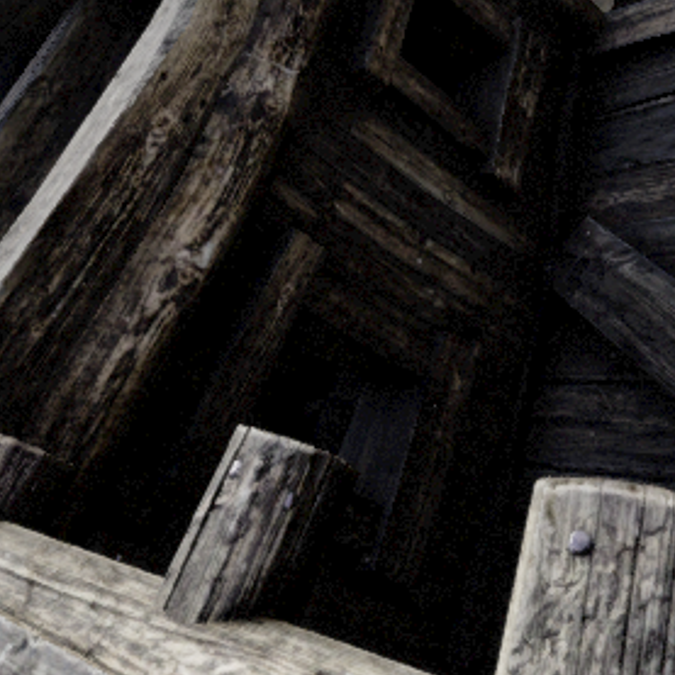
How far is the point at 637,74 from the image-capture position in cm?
561

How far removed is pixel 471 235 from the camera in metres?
4.76

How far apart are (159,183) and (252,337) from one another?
0.82 meters

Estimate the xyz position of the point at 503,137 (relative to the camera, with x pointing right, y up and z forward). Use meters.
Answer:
(1.03, 1.29, 4.87)

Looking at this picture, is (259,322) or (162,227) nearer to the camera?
(162,227)

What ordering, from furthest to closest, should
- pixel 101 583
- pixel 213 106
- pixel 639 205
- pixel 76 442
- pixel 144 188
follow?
pixel 639 205 → pixel 213 106 → pixel 144 188 → pixel 76 442 → pixel 101 583

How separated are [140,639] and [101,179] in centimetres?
209

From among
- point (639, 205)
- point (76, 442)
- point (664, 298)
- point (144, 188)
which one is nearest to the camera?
point (76, 442)

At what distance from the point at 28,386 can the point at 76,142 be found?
1.17 metres

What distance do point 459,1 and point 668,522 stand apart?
14.3 ft

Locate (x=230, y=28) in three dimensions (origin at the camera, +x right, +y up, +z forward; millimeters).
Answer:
(-545, 1568, 3701)

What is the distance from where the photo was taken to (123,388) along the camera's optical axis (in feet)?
10.4

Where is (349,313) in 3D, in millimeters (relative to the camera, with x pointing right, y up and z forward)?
(48, 153, 4060)

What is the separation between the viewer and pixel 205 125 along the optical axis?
3.57 meters

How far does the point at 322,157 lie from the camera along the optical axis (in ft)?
13.4

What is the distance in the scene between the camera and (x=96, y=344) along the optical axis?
314cm

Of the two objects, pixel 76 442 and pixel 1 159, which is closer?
pixel 76 442

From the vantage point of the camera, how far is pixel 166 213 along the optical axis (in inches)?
134

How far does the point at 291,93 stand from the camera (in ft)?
12.5

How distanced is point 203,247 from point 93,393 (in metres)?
0.80

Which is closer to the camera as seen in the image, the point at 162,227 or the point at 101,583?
the point at 101,583

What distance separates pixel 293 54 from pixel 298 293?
1.23m

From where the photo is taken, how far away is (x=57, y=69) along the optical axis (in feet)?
18.5
